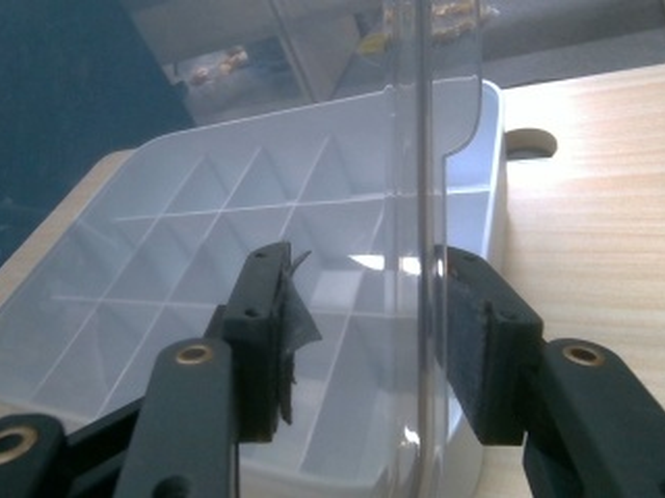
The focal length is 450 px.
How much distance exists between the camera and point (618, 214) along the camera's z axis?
262 mm

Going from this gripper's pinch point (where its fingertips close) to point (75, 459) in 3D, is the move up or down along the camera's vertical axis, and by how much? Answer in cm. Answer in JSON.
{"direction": "down", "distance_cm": 2.0}

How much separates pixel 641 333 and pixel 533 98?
8.21 inches

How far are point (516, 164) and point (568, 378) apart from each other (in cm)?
27.8

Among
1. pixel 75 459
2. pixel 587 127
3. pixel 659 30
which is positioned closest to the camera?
pixel 75 459

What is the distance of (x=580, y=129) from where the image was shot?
315 millimetres

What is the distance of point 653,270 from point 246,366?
0.24 m

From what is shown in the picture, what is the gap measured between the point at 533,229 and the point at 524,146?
0.10m

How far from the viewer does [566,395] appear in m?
0.06

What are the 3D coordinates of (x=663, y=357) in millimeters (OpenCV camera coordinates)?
(150, 49, 207)

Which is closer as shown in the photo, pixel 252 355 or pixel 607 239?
pixel 252 355

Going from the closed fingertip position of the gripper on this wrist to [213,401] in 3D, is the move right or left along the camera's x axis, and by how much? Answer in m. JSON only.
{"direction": "left", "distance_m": 0.022}

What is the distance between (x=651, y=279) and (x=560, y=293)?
42 mm

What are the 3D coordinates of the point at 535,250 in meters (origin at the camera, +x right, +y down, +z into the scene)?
(0.119, 0.001, 0.267)

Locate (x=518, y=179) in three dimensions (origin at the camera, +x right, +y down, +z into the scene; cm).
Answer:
(12.5, -4.7, 30.6)

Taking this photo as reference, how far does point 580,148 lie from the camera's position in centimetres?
30.4

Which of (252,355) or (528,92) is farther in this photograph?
(528,92)

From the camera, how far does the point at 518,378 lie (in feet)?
0.25

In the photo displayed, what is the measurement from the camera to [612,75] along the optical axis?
33.8 cm

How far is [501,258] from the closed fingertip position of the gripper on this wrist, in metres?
0.18

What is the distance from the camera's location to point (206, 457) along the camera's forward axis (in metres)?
0.05

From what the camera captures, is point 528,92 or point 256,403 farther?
point 528,92

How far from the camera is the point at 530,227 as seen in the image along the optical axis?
0.28m

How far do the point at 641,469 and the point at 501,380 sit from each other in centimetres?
2.6

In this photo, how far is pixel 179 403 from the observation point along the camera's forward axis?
2.35 inches

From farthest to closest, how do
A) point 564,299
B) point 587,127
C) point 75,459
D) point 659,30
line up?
point 659,30, point 587,127, point 564,299, point 75,459

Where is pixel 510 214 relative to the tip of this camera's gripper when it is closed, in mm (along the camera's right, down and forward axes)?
(107, -30, 178)
